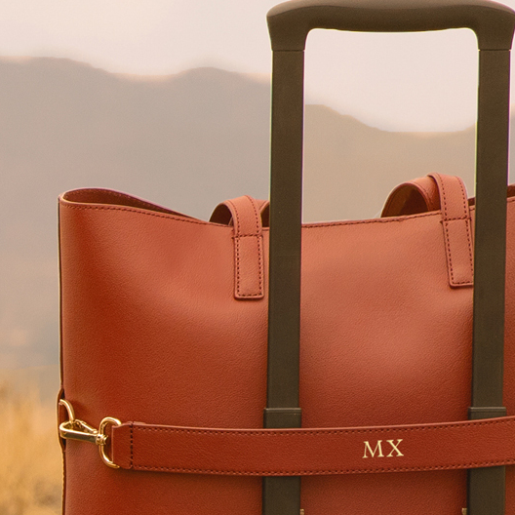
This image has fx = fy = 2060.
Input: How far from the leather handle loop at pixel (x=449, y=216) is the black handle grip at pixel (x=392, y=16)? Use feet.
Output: 0.4
